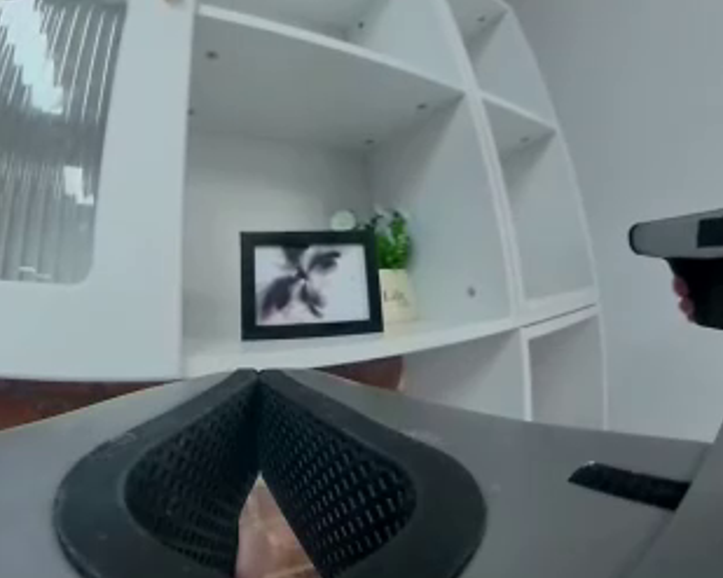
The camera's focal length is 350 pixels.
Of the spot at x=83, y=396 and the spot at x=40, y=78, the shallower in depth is the spot at x=40, y=78.
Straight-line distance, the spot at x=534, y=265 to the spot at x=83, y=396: 814 millimeters.
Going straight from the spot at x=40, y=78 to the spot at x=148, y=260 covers 164 millimeters.
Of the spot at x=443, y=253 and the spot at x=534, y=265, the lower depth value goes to the spot at x=443, y=253.
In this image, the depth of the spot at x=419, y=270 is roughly 579 millimeters.
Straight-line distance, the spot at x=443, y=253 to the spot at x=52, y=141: 500 millimeters.
